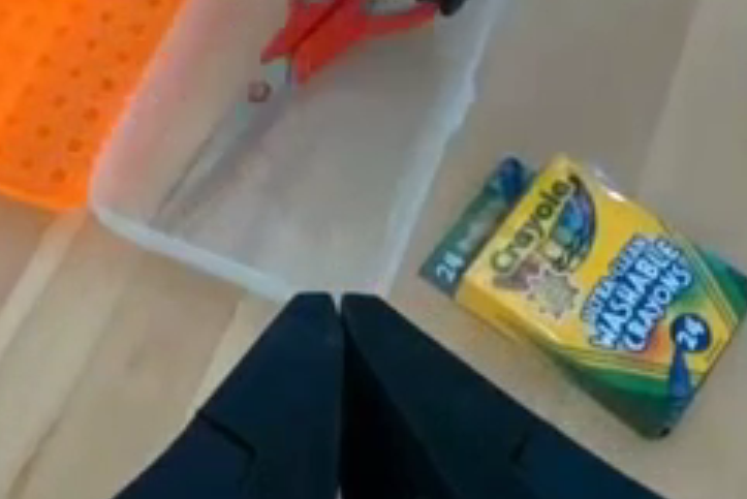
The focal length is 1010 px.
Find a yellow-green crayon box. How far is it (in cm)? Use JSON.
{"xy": [556, 258], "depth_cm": 40.7}
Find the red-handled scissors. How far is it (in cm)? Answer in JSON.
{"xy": [354, 4], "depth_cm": 48.3}
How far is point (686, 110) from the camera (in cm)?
46.4
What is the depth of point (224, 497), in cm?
6.3
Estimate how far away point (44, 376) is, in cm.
42.9
